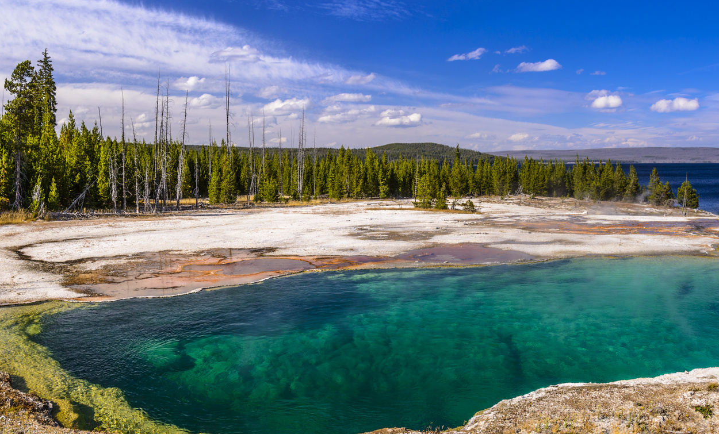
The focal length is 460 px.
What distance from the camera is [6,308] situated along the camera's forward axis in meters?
15.0

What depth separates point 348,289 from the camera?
19.4 metres

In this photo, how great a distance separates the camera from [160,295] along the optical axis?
1735 cm

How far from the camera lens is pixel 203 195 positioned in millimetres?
78867

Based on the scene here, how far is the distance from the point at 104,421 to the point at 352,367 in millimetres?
5905

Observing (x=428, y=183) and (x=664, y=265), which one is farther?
(x=428, y=183)

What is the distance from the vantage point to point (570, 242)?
3151cm

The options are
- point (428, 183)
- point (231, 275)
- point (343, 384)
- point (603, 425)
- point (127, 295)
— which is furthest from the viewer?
point (428, 183)

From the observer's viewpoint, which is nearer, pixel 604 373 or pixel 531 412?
pixel 531 412

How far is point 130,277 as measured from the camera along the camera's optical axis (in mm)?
19713

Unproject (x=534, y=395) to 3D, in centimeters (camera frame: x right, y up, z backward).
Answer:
(375, -385, -987)

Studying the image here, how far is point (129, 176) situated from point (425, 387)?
54494 millimetres

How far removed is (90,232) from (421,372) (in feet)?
95.4

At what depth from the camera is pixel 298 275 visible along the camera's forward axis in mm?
21397

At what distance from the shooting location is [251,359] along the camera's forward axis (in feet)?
41.0

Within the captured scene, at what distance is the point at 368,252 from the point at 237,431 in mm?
17890

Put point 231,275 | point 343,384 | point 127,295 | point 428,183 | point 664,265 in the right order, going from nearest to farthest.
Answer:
point 343,384, point 127,295, point 231,275, point 664,265, point 428,183

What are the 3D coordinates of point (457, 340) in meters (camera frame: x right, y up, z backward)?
(3.03, -3.82, -14.17)

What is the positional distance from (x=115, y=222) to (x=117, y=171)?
1619cm

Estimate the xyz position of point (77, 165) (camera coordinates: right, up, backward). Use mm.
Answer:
(-28570, 5142, -46235)

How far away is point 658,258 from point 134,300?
27.2 meters

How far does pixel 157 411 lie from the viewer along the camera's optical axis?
9558mm

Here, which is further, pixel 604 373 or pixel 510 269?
pixel 510 269
